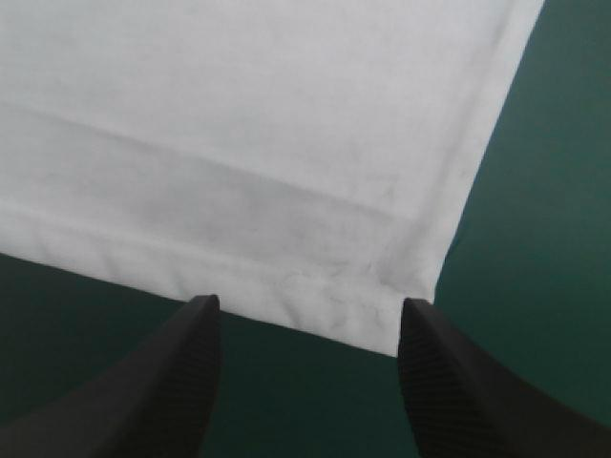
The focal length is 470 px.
[INFO] the T-shirt at (266, 124) left or right of hand: left
[INFO] the T-shirt at (266, 124) forward distance from tips along the approach axis: 6 centimeters
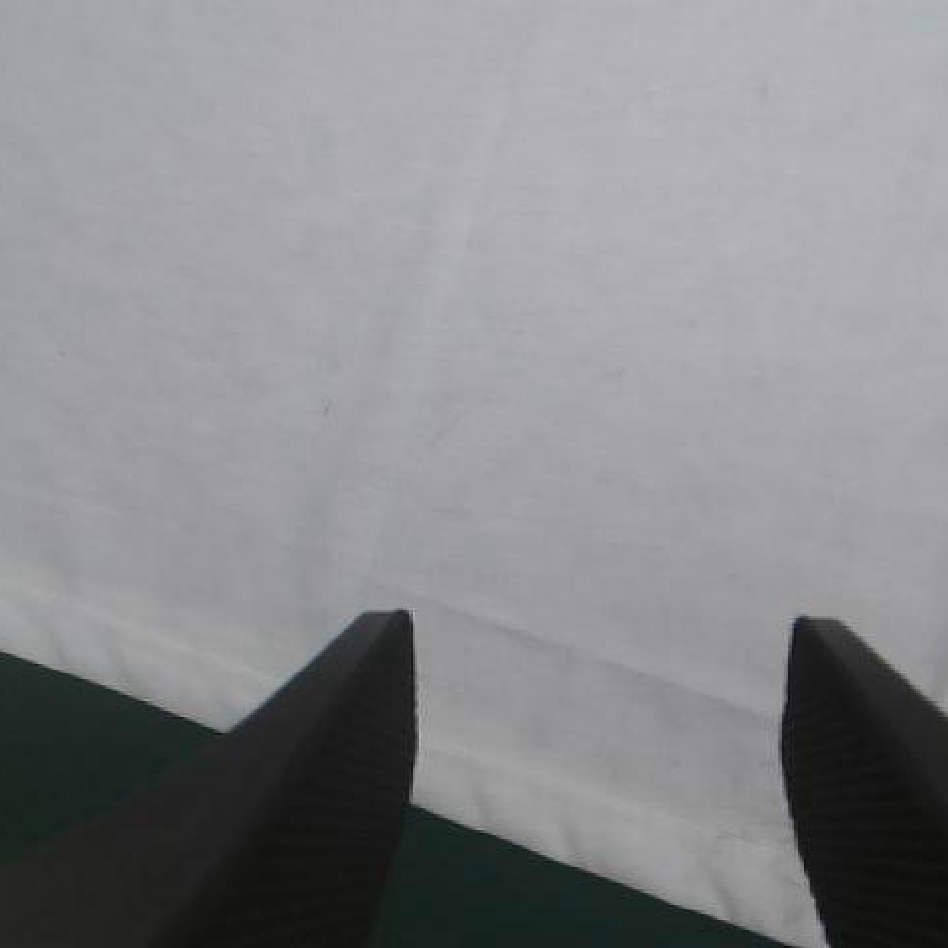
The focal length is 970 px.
[INFO] the T-shirt at (552, 297) left or right of hand: left
[INFO] the T-shirt at (552, 297) forward distance from tips along the approach axis: 16 centimeters
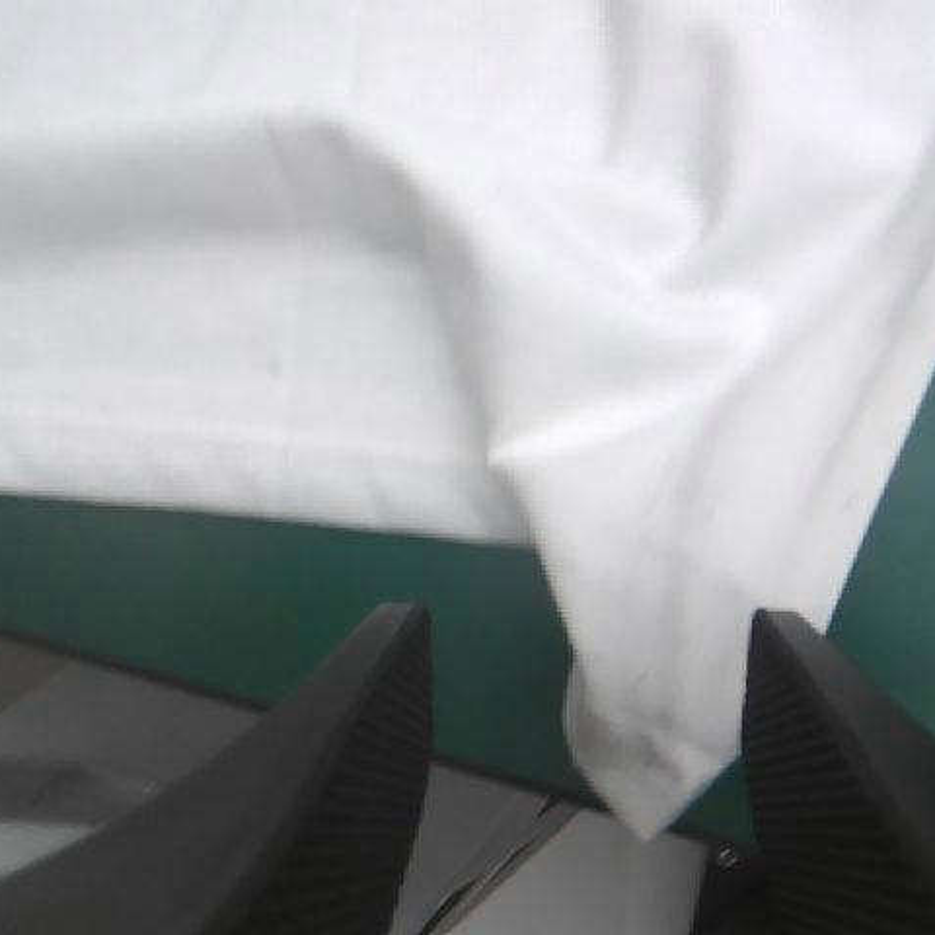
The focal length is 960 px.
[INFO] the T-shirt at (542, 293) forward distance from tips along the approach axis: 10 centimeters
